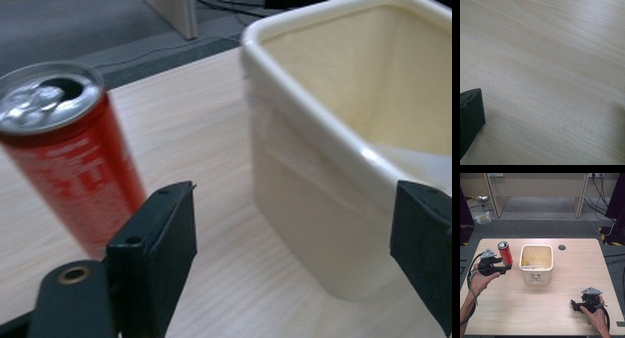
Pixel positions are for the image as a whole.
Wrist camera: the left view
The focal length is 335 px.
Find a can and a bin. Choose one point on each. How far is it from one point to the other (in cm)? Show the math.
Can: at (65, 154), depth ≈ 16.0 cm
Bin: at (344, 229), depth ≈ 19.3 cm
Gap across the image ≈ 14.7 cm
Depth gap = 19.3 - 16.0 = 3.3 cm
Straight-line distance = √(gap across the image² + depth gap²) = √(14.7² + 3.3²) = 15.1 cm
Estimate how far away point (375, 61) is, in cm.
28.7
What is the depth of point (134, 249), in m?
0.07
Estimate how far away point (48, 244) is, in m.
0.27
